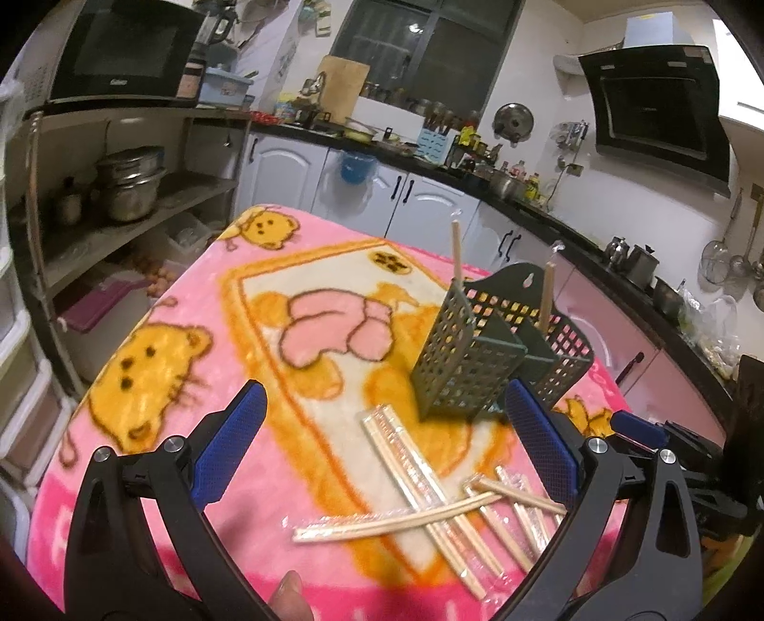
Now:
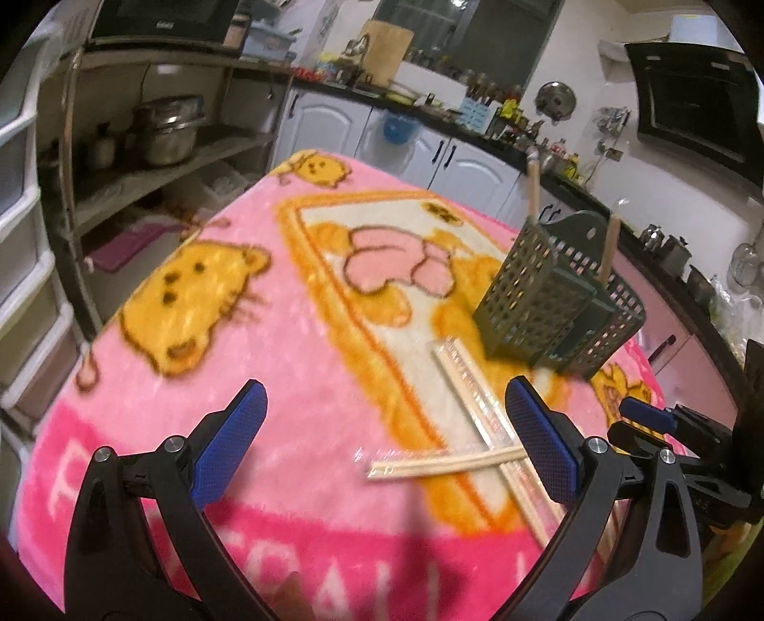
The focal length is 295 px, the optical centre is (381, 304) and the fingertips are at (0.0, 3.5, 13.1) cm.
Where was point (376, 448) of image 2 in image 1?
[304, 516]
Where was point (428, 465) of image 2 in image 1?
[353, 529]
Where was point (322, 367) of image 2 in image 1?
[256, 445]
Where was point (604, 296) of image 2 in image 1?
[542, 347]
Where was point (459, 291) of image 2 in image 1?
[397, 351]
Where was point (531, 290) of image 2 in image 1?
[453, 358]
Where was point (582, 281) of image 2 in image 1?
[511, 341]
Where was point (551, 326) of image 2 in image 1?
[483, 385]
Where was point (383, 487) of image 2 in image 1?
[310, 549]
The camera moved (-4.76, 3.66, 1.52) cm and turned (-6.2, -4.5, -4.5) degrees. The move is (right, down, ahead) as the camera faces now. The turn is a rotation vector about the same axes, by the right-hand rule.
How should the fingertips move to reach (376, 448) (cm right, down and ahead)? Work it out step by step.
Match in image 1: (304, 516)
Lens distortion: too large to triangulate
Depth: about 16.3 cm
Right of the camera: about -0.3 cm
Down from the camera: about 8.7 cm
From the fingertips = (right, down, depth) - fingertips = (-0.3, 8.7, 16.3) - (0.0, 3.5, 13.1) = (-0.3, 5.2, 3.2) cm
Between the fingers? no
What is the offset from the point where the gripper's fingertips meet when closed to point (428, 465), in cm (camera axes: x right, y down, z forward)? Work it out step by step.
Match in image 1: (353, 529)
Lens distortion: too large to triangulate
Depth: about 15.6 cm
Right of the camera: about 2.8 cm
Down from the camera: about 9.7 cm
From the fingertips = (right, down, depth) - fingertips = (2.8, 9.7, 15.6) - (0.0, 3.5, 13.1) = (2.8, 6.2, 2.5) cm
Between the fingers? no
